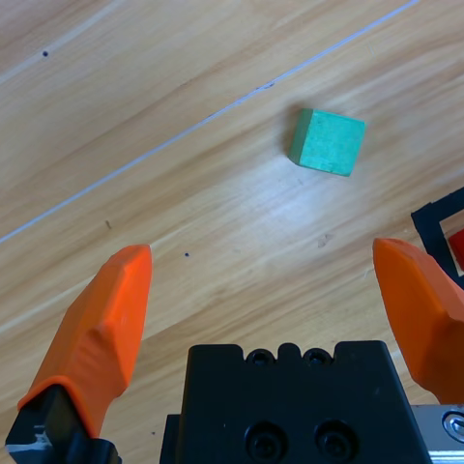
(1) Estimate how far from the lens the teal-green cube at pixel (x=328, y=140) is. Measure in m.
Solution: about 0.268 m
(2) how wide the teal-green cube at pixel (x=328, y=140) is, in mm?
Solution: about 48 mm
